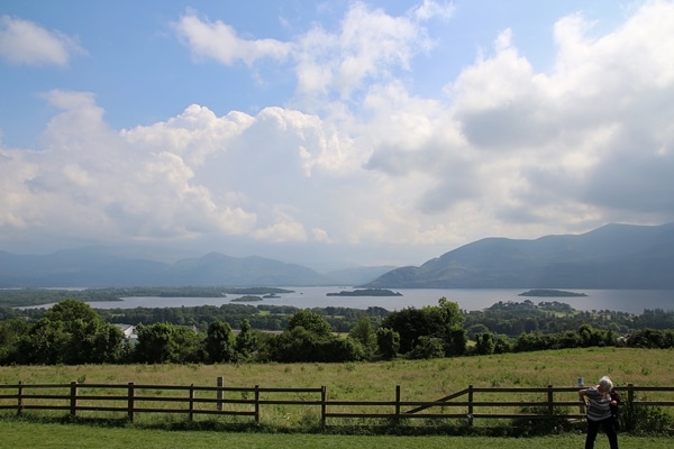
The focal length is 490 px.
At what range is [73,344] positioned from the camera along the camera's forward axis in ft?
162

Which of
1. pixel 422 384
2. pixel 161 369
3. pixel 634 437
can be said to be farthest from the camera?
pixel 161 369

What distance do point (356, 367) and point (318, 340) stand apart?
17.7 metres

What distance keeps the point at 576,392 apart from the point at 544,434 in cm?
319

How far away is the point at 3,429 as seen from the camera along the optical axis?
14.3 meters

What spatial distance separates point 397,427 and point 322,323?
45976 millimetres

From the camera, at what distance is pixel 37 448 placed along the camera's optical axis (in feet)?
39.9

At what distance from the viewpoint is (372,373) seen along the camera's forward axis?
102 ft

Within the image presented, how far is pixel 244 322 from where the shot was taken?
5453cm

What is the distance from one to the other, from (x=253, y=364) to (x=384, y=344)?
64.8 feet

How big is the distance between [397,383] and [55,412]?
51.3 ft

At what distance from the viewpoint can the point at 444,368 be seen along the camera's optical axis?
3209 centimetres

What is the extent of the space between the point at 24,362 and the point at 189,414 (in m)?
44.8

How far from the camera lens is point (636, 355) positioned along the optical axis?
3681cm

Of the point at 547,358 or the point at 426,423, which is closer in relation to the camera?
the point at 426,423

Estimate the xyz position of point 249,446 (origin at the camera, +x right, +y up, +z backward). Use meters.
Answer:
(-2.27, -5.78, -12.66)

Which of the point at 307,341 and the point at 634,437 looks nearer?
the point at 634,437

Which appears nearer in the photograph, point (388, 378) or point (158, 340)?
point (388, 378)

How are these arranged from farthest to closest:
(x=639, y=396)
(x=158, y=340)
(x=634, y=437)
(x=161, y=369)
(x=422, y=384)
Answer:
(x=158, y=340), (x=161, y=369), (x=422, y=384), (x=639, y=396), (x=634, y=437)

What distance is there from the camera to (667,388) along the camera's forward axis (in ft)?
45.3

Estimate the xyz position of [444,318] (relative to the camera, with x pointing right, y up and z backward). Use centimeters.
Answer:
(1400, -1224, -6338)

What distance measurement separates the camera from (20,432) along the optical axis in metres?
14.0

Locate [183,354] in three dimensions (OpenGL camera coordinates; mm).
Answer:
(-15450, -13073, -48938)
